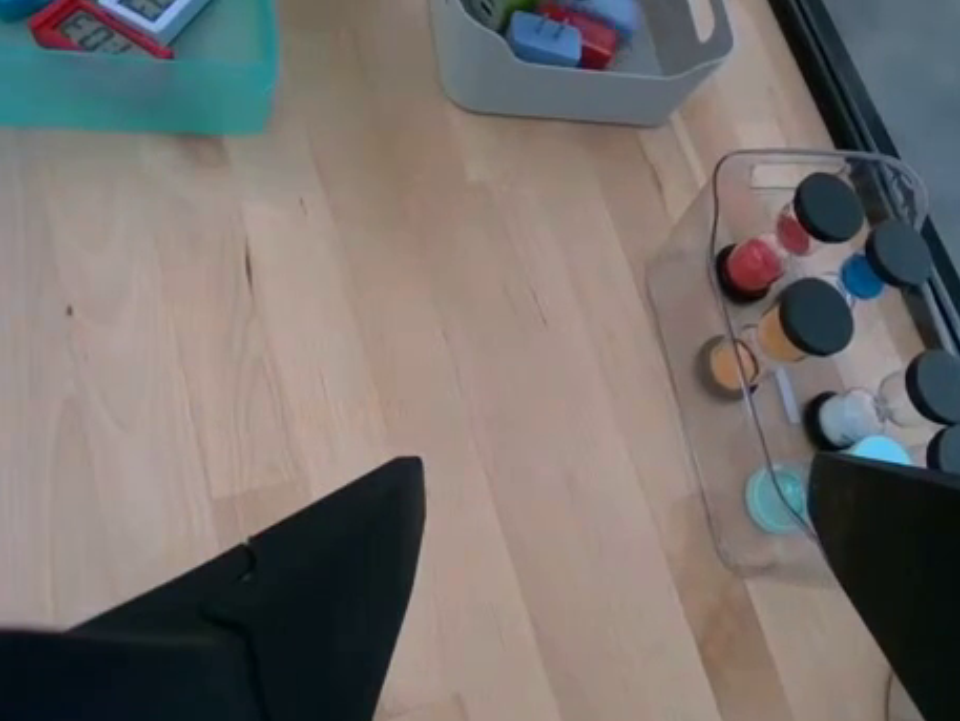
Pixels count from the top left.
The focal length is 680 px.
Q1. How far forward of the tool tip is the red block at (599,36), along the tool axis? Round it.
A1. 0.43 m.

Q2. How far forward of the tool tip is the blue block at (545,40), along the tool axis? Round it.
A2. 0.39 m.

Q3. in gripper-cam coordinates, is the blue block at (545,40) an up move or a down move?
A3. Up.

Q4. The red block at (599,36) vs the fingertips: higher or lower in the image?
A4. Higher.

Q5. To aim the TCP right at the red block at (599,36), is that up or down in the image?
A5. Up.

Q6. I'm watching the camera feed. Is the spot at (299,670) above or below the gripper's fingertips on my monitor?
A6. Below.

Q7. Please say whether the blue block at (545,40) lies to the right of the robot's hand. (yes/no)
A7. No.

